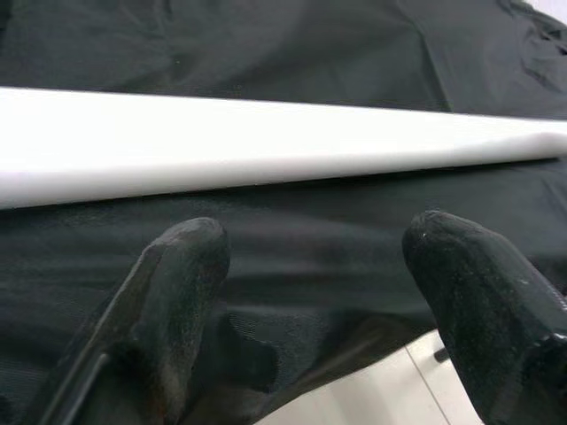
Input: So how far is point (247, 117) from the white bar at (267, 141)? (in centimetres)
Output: 1.2 cm
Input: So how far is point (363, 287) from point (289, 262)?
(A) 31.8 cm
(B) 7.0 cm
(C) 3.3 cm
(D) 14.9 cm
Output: (C) 3.3 cm
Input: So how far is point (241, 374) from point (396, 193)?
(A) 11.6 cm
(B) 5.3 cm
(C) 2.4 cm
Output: (A) 11.6 cm
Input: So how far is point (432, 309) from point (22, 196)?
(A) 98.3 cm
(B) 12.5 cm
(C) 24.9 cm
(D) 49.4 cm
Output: (B) 12.5 cm
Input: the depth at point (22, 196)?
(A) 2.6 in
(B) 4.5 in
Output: (B) 4.5 in
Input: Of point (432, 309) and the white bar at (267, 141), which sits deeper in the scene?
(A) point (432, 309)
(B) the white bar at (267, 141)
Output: (B) the white bar at (267, 141)
